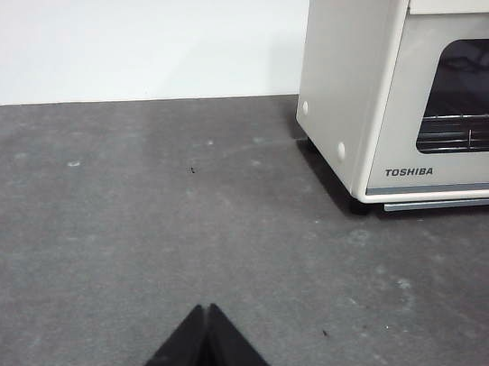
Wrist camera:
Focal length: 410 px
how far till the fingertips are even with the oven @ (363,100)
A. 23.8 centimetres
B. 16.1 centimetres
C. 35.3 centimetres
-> A.
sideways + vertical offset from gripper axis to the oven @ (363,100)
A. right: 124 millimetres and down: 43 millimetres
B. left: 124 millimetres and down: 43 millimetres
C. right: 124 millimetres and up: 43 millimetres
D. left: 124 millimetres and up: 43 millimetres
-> C.
